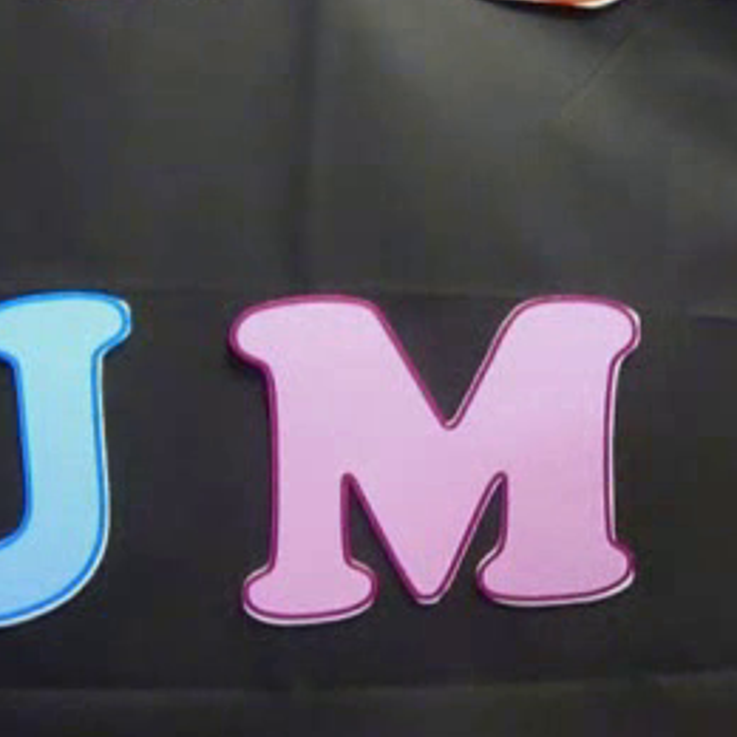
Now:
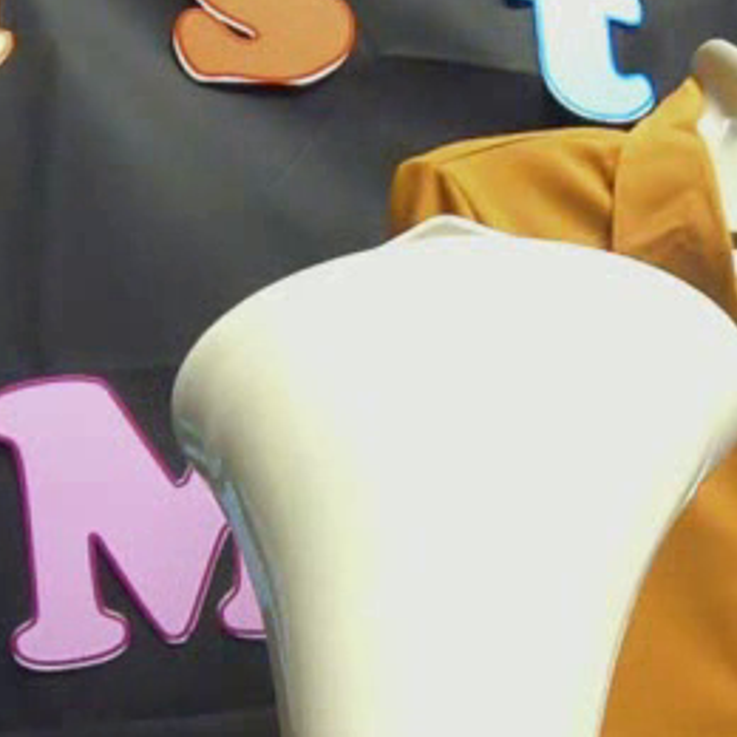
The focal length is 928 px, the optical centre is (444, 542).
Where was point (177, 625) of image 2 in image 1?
[431, 583]
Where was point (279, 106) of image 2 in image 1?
[567, 28]
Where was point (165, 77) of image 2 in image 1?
out of view
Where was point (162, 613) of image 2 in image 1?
[416, 569]
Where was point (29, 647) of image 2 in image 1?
[262, 597]
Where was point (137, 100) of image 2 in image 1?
[412, 10]
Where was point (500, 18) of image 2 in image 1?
out of view
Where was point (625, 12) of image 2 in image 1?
out of view
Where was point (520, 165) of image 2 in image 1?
out of view
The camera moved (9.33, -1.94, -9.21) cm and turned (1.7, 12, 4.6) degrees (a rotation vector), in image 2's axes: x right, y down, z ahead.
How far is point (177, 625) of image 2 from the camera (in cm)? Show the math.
Match in image 1: (431, 583)
Lens distortion: too large to triangulate
Depth ≈ 90.5 cm
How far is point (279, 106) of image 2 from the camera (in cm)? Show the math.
Match in image 1: (567, 28)
Lens distortion: too large to triangulate
Depth ≈ 87.0 cm
